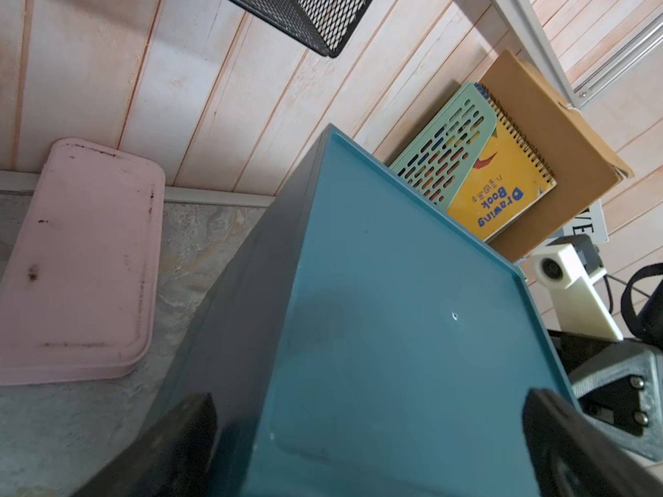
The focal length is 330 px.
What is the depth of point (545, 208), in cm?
42.7
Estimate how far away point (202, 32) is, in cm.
30.1
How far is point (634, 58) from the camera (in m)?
0.681
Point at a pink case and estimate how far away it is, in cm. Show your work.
Pixel: (74, 262)
Opposite edges: (52, 382), (123, 152)
Apparent size = √((123 - 52)² + (382 - 152)²) = 241 px
True size ≈ 19.9 cm
Distance = focal length × true size / apparent size = 330 × 19.9 / 241 = 27.2 cm
